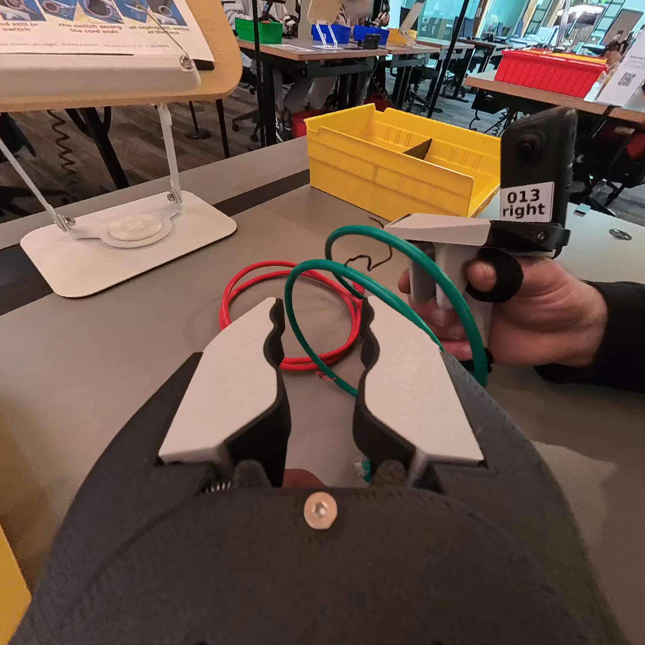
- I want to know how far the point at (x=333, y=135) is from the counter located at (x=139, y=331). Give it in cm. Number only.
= 38.3
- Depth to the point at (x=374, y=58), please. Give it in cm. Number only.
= 241.8
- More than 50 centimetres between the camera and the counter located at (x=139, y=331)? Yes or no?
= No.
